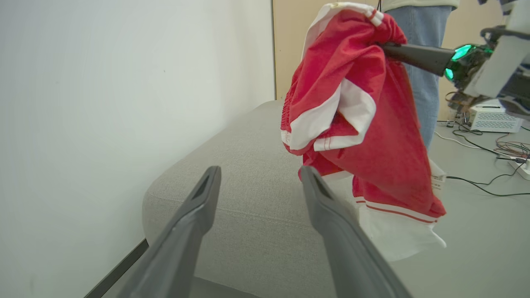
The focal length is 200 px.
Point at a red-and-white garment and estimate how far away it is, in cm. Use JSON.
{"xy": [364, 124], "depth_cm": 21.5}
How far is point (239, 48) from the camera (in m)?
1.251
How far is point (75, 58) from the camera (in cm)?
51.5
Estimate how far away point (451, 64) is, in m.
0.210
